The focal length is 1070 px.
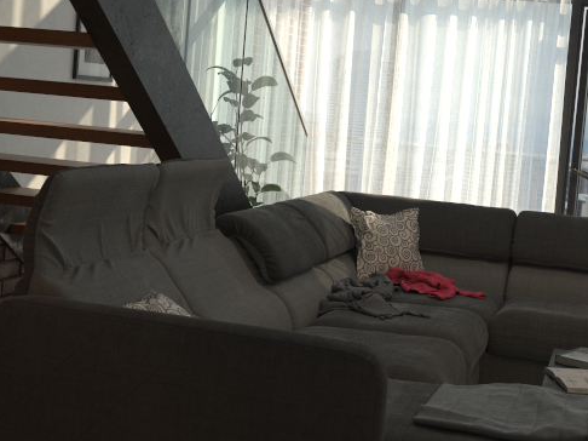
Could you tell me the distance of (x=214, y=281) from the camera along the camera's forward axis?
3.79 metres

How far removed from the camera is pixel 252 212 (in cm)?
433

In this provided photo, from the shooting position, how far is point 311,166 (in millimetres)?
7232

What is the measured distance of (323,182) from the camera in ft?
23.6

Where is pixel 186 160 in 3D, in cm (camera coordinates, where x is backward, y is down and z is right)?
(-376, -21, -37)

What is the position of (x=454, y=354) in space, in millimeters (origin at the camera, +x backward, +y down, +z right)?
(-3765, 469, 564)

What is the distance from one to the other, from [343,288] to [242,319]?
96cm

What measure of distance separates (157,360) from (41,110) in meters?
2.92

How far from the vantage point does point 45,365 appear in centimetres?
282

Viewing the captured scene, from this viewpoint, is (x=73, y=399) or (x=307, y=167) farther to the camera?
(x=307, y=167)

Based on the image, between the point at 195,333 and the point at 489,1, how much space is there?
15.2 ft

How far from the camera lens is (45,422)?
2835 mm

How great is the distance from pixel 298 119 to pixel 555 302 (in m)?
1.62

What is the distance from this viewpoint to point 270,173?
5.18 m

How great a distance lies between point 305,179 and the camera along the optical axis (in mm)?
7209

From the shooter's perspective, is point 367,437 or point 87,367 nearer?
point 367,437

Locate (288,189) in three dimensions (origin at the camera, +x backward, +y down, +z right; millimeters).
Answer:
(-5490, -159, -26)

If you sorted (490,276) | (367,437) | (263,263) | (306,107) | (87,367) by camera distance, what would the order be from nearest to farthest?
1. (367,437)
2. (87,367)
3. (263,263)
4. (490,276)
5. (306,107)

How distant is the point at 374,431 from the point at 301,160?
317 cm

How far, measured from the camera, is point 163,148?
4009mm

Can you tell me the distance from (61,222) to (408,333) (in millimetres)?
1519

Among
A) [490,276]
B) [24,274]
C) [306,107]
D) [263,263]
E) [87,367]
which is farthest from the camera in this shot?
[306,107]

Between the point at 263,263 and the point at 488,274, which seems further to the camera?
the point at 488,274
